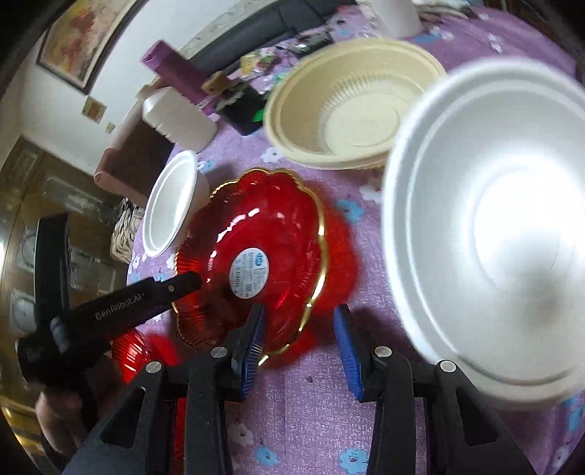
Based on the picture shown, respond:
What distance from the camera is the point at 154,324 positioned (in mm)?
231

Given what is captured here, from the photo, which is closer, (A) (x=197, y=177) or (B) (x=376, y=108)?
(B) (x=376, y=108)

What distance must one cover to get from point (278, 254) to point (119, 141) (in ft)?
4.518

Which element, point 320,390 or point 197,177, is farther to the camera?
point 197,177

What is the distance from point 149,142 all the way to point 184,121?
3.824 ft

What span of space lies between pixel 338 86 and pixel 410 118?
125mm

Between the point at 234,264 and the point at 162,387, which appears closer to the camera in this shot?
the point at 162,387

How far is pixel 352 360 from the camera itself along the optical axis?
0.079m

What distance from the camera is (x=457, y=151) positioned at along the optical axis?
0.301 ft

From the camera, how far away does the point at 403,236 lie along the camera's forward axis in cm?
9.3

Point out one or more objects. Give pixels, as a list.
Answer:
- white foam bowl (493,227)

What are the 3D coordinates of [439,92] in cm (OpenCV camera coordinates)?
(7.4, -8.3, 7.8)

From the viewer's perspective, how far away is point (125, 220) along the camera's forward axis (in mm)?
1774

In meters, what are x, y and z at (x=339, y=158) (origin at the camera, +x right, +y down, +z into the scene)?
(0.023, -0.053, 0.120)

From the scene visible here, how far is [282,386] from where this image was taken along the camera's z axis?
0.139 m

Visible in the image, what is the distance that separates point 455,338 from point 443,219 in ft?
0.207

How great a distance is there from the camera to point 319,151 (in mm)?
175

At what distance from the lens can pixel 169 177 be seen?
0.257 m
